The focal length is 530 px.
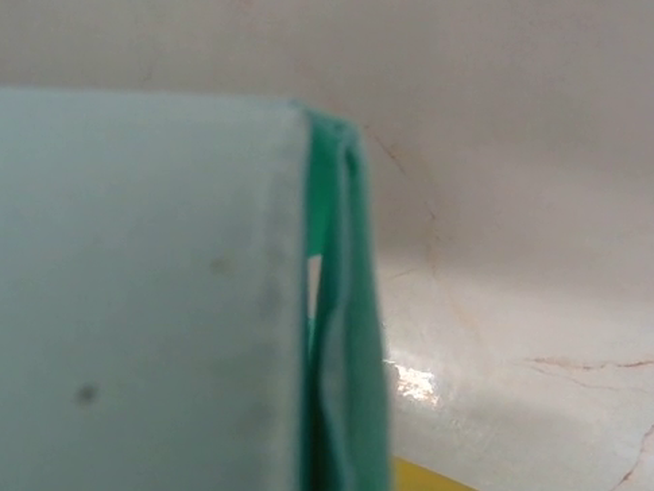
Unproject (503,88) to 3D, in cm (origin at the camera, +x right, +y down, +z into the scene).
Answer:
(3.6, -3.2, 11.2)

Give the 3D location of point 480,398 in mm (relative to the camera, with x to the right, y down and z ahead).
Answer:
(39, 39, 136)

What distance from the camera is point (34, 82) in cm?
11.6

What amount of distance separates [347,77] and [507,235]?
5.0cm

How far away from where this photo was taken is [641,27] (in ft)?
0.352

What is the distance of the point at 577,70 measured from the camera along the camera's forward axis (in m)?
0.110

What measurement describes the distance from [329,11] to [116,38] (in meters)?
0.046

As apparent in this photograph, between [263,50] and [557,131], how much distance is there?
0.209 ft

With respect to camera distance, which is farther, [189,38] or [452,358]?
[452,358]

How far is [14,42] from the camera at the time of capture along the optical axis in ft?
0.372

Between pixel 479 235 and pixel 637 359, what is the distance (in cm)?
5.1

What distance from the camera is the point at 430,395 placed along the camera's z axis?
137mm

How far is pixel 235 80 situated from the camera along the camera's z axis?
114mm

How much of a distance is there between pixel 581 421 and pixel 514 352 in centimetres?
2.7

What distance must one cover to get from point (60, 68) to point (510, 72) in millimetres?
96

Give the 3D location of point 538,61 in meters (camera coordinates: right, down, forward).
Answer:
(0.042, -0.037, 0.110)

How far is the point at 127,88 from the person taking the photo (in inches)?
4.54

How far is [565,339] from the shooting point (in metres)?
0.129

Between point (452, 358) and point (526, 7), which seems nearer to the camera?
point (526, 7)

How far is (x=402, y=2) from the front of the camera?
0.108 metres
